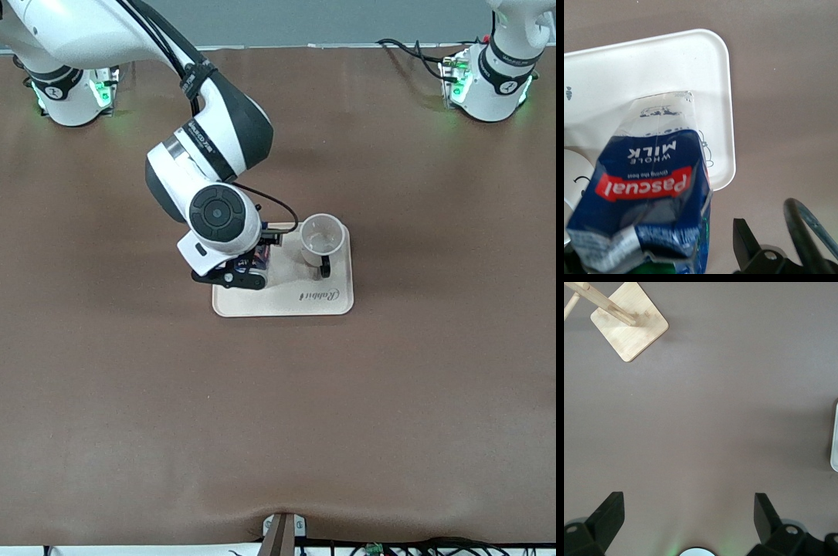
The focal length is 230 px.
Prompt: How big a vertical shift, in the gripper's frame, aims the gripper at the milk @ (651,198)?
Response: Up 0.040 metres.

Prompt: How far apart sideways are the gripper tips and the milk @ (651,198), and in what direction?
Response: Left 0.004 metres.

